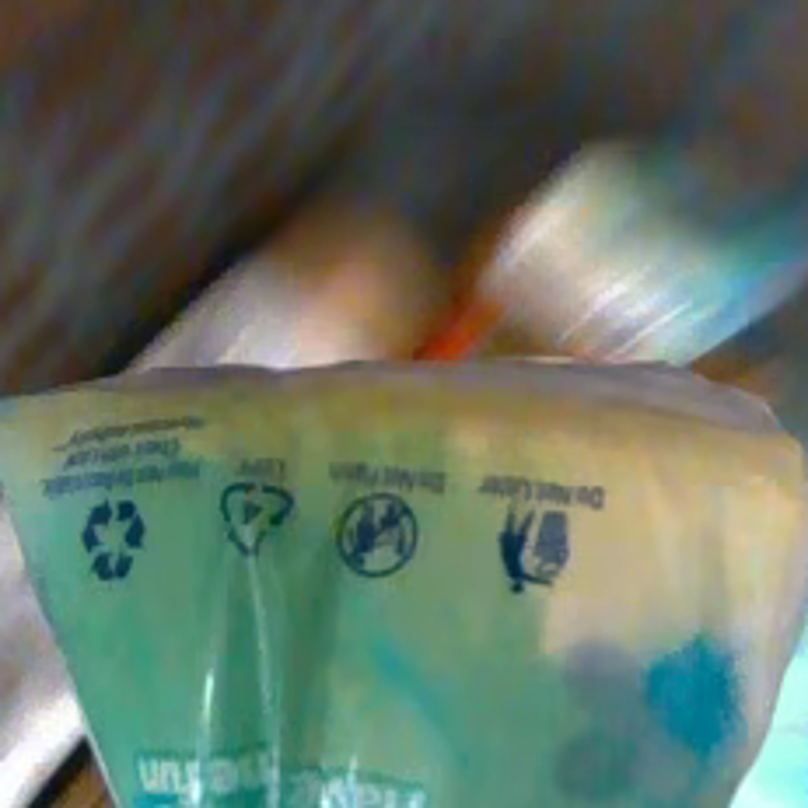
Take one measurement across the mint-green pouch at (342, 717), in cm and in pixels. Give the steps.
True size ≈ 4.2 cm
Edge pixels: (89, 717), (767, 717)
Size in the image = 767 - 89 = 678 px
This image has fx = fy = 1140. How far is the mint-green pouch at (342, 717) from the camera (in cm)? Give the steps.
Depth = focal length × true size / size in the image = 1140 × 4.2 / 678 = 7.1 cm
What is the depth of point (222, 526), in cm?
7.0
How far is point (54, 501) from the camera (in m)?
0.074
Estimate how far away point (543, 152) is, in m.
0.324
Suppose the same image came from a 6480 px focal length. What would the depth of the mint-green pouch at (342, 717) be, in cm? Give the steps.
Depth = focal length × true size / size in the image = 6480 × 4.2 / 678 = 40.1 cm
